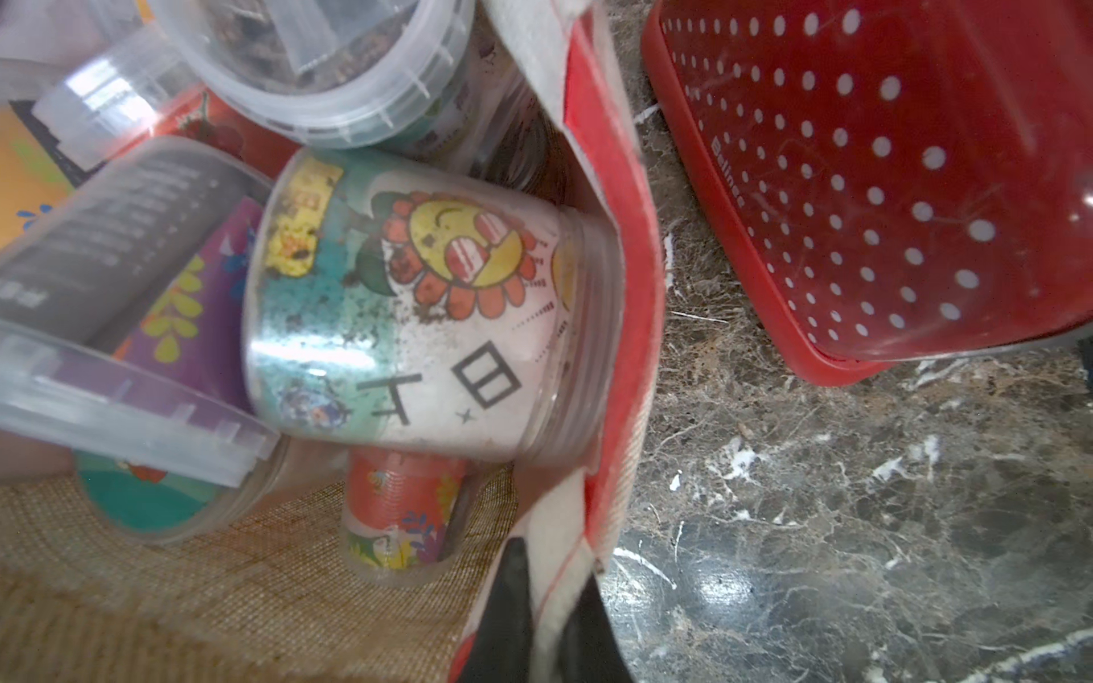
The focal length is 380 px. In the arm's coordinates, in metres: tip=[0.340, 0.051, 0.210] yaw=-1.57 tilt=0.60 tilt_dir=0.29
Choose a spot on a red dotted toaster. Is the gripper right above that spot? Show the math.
Red dotted toaster: at (857, 178)
Spot straight below the gripper: (595, 440)
Gap right in the picture ≈ 0.107 m
Gap up in the picture ≈ 0.114 m
Picture right, in the arm's axes = (cos(yaw), sin(yaw)) = (cos(-1.57), sin(-1.57)) = (0.001, -1.000)
Picture up, in the arm's axes = (-sin(yaw), cos(yaw)) = (1.000, 0.001)
Move = gap right × picture right + gap up × picture up = 0.107 × (0.001, -1.000) + 0.114 × (1.000, 0.001) = (0.114, -0.107) m
Target = tip + move = (0.340, 0.051) + (0.114, -0.107) = (0.454, -0.056) m
Length of the move = √(0.114² + (-0.107)²) = 0.156 m
Lined up (within 0.02 m)? 0.156 ≥ 0.02, so no
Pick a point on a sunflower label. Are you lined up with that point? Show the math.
Sunflower label: at (426, 308)
Spot straight below the gripper: (595, 440)
Gap right in the picture ≈ -0.025 m
Gap up in the picture ≈ 0.056 m
Picture right, in the arm's axes = (cos(yaw), sin(yaw)) = (cos(-1.57), sin(-1.57)) = (0.001, -1.000)
Picture up, in the arm's axes = (-sin(yaw), cos(yaw)) = (1.000, 0.001)
Move = gap right × picture right + gap up × picture up = -0.025 × (0.001, -1.000) + 0.056 × (1.000, 0.001) = (0.056, 0.025) m
Target = tip + move = (0.340, 0.051) + (0.056, 0.025) = (0.396, 0.076) m
Length of the move = √(0.056² + 0.025²) = 0.061 m
Lined up (within 0.02 m)? 0.061 ≥ 0.02, so no
